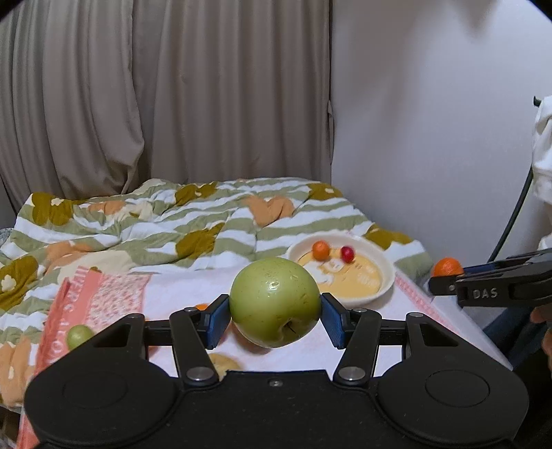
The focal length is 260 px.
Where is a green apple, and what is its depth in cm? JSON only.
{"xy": [275, 306], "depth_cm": 12.5}
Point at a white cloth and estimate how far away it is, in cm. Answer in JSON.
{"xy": [179, 294], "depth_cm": 41.3}
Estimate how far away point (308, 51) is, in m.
1.211
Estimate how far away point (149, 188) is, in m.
1.210
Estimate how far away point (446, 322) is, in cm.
34.0
